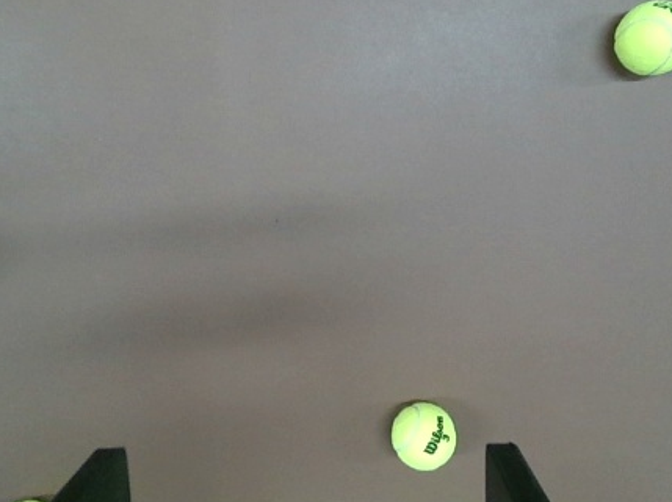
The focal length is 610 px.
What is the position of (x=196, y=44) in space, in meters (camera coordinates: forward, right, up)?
(0.598, -0.138, 0.206)

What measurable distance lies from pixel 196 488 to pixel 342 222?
1.176ft

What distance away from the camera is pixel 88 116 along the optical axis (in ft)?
2.030

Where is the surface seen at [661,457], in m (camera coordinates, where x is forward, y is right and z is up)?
(0.679, 0.368, -0.234)

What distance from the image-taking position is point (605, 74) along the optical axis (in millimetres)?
587

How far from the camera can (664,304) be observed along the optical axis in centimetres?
63.8

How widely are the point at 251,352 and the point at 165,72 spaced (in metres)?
0.308

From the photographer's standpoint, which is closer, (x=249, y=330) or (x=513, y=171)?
(x=513, y=171)

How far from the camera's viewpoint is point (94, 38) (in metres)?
0.600

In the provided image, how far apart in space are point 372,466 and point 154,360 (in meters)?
0.273

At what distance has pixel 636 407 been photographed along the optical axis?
66.6 cm

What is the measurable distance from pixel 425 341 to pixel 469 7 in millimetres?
347

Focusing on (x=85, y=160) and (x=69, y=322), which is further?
(x=69, y=322)

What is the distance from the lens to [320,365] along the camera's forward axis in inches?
26.40

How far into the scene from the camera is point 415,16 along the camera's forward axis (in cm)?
58.3

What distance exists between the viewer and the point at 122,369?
68.2 cm

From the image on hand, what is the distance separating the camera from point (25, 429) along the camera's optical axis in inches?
27.71

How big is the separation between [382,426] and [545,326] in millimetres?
211

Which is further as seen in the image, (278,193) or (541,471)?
(541,471)

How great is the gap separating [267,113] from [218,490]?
435 millimetres

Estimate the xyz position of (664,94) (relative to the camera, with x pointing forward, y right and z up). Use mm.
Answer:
(588, 327, 156)
